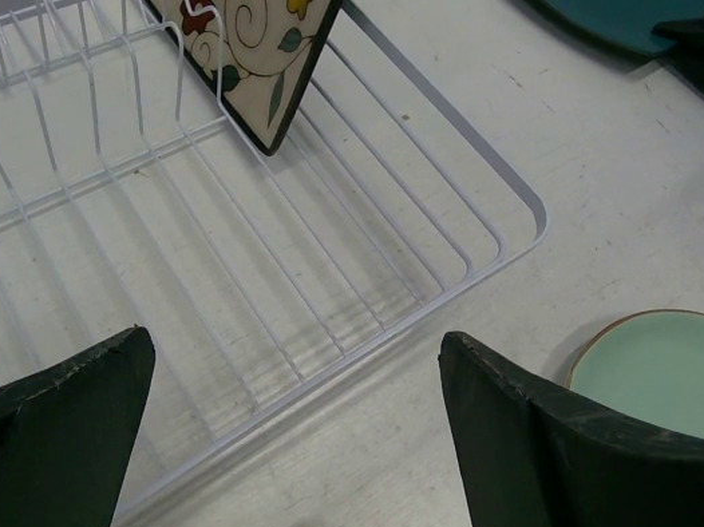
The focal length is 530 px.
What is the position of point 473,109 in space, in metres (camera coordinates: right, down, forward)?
(0.098, -0.125, 0.439)

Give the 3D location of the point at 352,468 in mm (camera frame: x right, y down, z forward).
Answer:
(0, 119, 300)

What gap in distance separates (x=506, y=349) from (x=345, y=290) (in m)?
0.113

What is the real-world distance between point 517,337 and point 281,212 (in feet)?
0.592

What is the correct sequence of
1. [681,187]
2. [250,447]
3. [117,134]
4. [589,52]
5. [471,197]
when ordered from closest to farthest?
1. [250,447]
2. [117,134]
3. [471,197]
4. [681,187]
5. [589,52]

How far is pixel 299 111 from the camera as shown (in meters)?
0.402

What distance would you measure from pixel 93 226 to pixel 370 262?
18.4cm

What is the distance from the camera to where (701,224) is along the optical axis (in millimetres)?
432

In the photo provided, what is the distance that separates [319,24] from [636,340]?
0.281 m

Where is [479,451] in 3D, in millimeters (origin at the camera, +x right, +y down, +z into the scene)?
(28, 41, 115)

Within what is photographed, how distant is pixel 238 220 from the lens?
13.92 inches

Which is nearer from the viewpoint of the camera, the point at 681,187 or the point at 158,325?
the point at 158,325

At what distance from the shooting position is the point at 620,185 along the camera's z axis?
17.07 inches

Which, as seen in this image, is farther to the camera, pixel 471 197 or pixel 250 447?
pixel 471 197

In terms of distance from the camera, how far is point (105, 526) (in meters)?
0.113

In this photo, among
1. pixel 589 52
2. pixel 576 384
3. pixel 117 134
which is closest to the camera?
pixel 576 384

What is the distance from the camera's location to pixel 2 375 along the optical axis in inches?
11.10

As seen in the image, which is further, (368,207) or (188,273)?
(368,207)

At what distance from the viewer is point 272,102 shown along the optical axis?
340 mm

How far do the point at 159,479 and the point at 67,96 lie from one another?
0.903 feet

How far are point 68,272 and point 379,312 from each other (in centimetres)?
19.9

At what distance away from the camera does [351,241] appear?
1.194 feet

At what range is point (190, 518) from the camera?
0.892 ft
